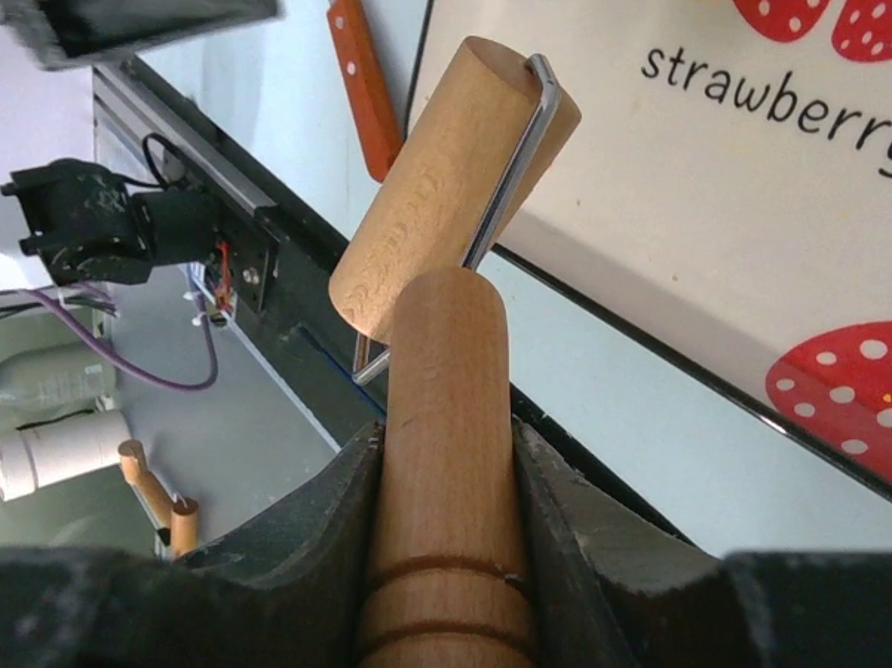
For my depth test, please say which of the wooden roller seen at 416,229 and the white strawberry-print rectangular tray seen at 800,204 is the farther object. the white strawberry-print rectangular tray
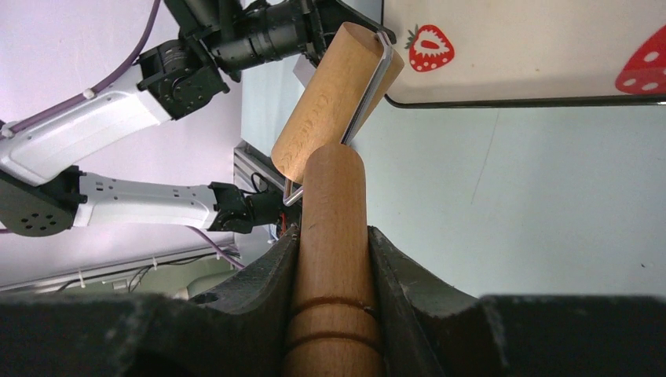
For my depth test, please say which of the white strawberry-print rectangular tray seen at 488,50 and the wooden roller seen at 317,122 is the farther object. the white strawberry-print rectangular tray
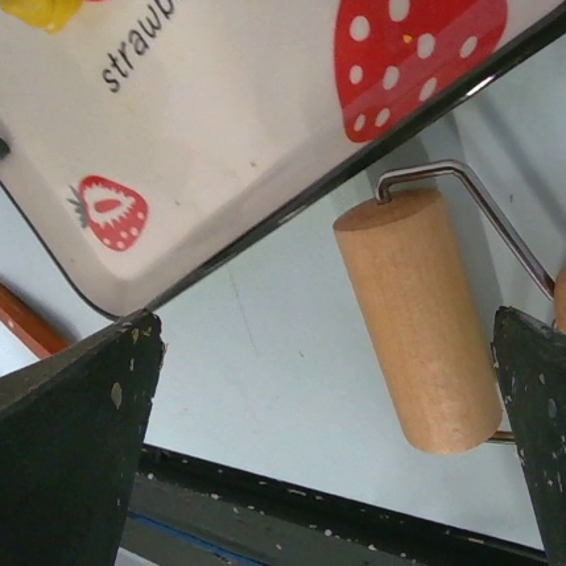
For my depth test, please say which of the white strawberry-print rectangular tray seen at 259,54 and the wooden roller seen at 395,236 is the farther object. the white strawberry-print rectangular tray
